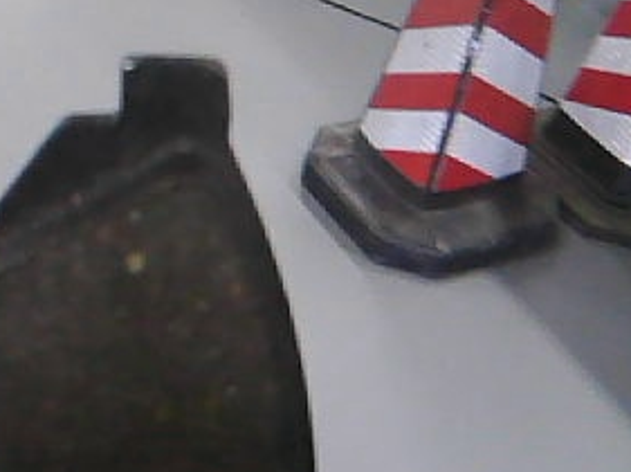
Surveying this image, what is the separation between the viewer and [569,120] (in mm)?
2078

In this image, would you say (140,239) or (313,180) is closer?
(140,239)

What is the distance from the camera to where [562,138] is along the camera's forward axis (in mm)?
2087

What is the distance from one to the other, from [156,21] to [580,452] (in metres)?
1.266

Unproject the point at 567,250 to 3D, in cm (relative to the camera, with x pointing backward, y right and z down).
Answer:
(-193.1, 41.5, 2.7)

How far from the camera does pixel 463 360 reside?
166.9 cm

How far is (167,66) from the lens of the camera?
0.136m

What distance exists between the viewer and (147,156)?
12.7 cm

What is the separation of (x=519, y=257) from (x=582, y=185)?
217mm

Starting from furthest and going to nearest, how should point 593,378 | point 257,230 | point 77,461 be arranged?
point 593,378
point 257,230
point 77,461

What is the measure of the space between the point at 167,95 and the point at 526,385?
1572 mm

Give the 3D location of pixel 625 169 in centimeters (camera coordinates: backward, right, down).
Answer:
(-198.1, 51.7, -10.9)

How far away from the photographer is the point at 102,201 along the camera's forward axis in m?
0.126

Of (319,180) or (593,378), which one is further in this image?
(319,180)

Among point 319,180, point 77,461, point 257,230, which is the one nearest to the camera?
point 77,461

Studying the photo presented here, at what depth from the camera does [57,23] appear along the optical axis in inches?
88.34

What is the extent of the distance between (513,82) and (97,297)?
5.550ft

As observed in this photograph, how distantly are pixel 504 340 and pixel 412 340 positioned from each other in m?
0.144

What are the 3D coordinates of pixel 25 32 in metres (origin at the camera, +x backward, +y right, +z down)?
(-2.191, -0.579, -0.410)

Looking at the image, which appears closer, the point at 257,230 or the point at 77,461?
the point at 77,461

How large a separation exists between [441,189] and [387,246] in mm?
127

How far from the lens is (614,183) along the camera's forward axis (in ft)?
6.556

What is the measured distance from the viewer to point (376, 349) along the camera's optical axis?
1.655 m
